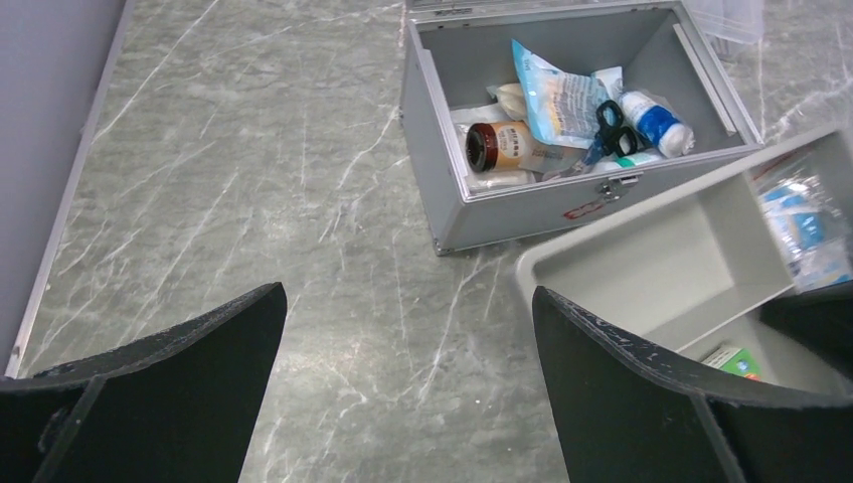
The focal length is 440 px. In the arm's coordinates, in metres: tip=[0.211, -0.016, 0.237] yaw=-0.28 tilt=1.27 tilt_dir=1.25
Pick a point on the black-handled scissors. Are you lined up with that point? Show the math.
Black-handled scissors: pixel (614, 131)
Where the gripper would land if it went straight down: (379, 365)
Error right in the picture ≈ 0.218 m
Error up in the picture ≈ 0.223 m
Picture right, in the arm's axes = (cos(yaw), sin(yaw)) = (cos(-0.28), sin(-0.28)) = (0.961, -0.276)
Picture up, in the arm's axes = (-sin(yaw), cos(yaw)) = (0.276, 0.961)
Move = error right × picture right + error up × picture up = 0.218 × (0.961, -0.276) + 0.223 × (0.276, 0.961) = (0.271, 0.154) m
Target = tip + move = (0.211, -0.016) + (0.271, 0.154) = (0.482, 0.138) m
Distance to move = √(0.271² + 0.154²) = 0.312 m
Lined up (within 0.02 m)? 0.312 ≥ 0.02, so no
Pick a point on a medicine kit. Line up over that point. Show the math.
Medicine kit: pixel (638, 35)
Where the gripper would land if it went straight down: (379, 365)
Error right in the picture ≈ 0.227 m
Error up in the picture ≈ 0.298 m
Picture right, in the arm's axes = (cos(yaw), sin(yaw)) = (cos(-0.28), sin(-0.28)) = (0.961, -0.276)
Picture up, in the arm's axes = (-sin(yaw), cos(yaw)) = (0.276, 0.961)
Move = error right × picture right + error up × picture up = 0.227 × (0.961, -0.276) + 0.298 × (0.276, 0.961) = (0.300, 0.224) m
Target = tip + move = (0.211, -0.016) + (0.300, 0.224) = (0.511, 0.208) m
Distance to move = √(0.300² + 0.224²) = 0.374 m
Lined up already (within 0.02 m)? 0.374 ≥ 0.02, so no
